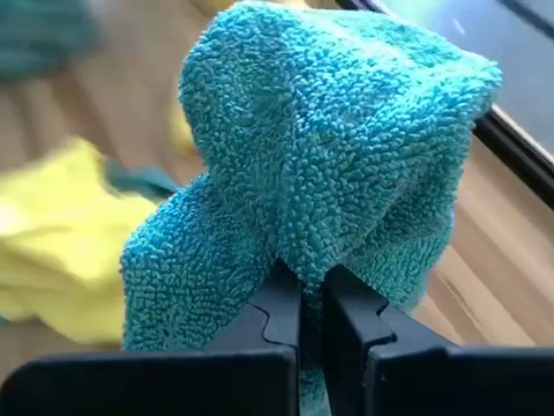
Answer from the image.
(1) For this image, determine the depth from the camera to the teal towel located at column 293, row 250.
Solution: 94 mm, roughly.
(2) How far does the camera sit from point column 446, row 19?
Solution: 1651 mm or so.
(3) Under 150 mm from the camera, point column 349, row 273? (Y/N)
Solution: Y
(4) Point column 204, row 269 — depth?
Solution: I'd say 115 mm.
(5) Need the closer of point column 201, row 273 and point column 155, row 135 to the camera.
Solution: Point column 201, row 273 is in front.
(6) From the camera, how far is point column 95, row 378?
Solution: Its depth is about 35 mm.
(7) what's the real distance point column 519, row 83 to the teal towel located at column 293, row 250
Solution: Estimated: 1743 mm.
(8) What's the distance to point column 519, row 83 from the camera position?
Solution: Maybe 1462 mm.
